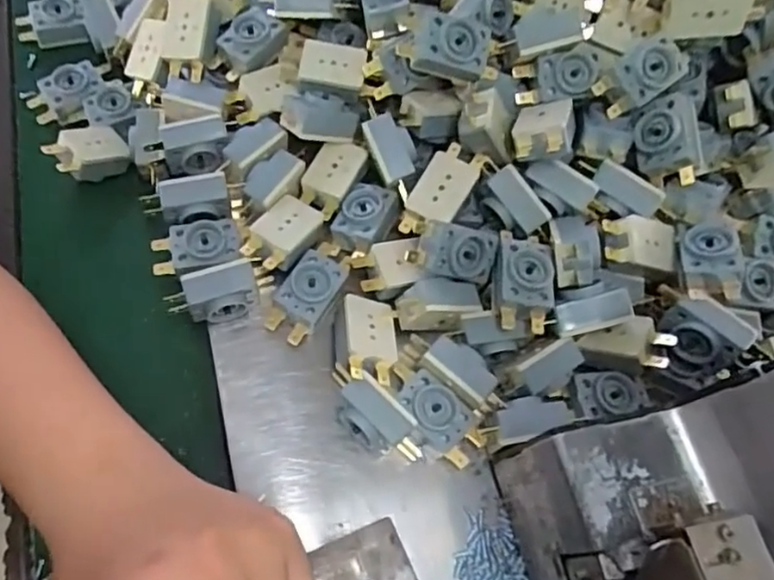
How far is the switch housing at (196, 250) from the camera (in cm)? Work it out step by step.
Opposite edges: (153, 250), (239, 233)
Actual size ≈ 4.8 cm
Apparent size = √((239 - 153)² + (250 - 233)²) = 88 px
Focal length ≈ 640 px
Depth = focal length · actual size / apparent size = 640 · 4.8 / 88 = 34.9 cm
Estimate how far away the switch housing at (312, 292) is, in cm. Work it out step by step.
Opposite edges: (329, 255), (270, 330)
Actual size ≈ 5.1 cm
Apparent size = √((329 - 270)² + (330 - 255)²) = 95 px
Depth = focal length · actual size / apparent size = 640 · 5.1 / 95 = 34.4 cm
